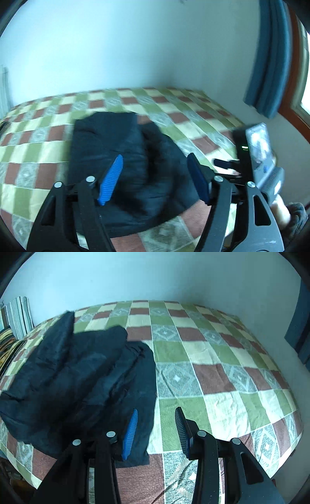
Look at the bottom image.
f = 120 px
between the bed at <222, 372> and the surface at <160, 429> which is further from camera the bed at <222, 372>
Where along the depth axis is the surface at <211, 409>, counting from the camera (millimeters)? 213 mm
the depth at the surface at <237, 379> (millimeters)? 266 mm
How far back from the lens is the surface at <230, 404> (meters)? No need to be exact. 0.22 m
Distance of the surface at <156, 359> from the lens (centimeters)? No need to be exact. 30 cm
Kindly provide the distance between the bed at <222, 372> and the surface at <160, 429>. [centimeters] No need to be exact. 22 cm
